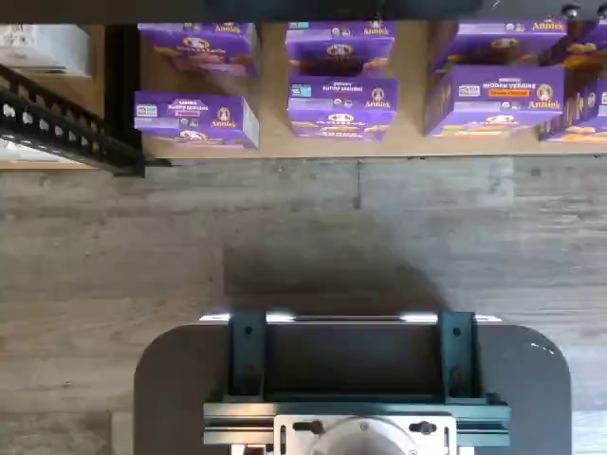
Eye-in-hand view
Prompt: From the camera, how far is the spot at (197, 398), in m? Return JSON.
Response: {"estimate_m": 0.679}

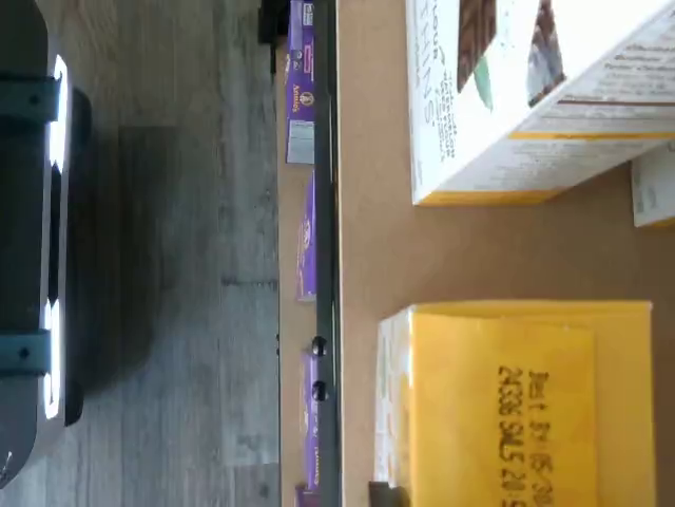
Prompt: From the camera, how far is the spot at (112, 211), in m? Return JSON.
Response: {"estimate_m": 0.953}

